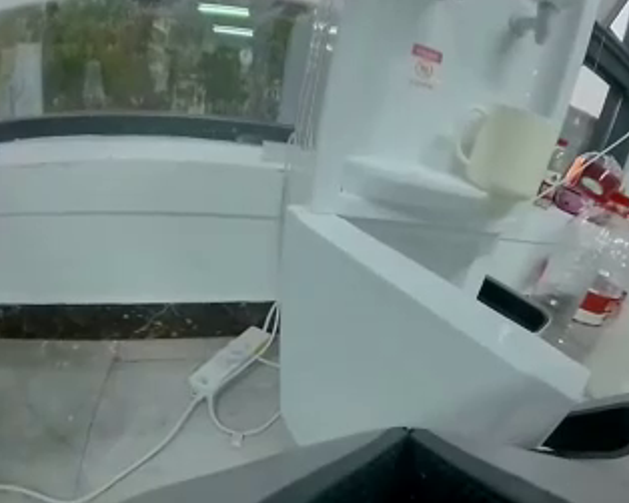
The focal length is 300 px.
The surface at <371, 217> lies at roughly 31.8 centimeters from the camera.
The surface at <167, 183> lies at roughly 54.8 centimeters from the camera.
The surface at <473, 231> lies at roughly 35.7 centimeters from the camera.
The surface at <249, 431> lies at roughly 49.1 centimeters from the camera.
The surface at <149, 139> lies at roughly 72.9 centimeters from the camera.
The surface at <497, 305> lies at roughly 67.1 centimeters from the camera.
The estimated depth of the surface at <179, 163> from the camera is 53.5 centimeters.
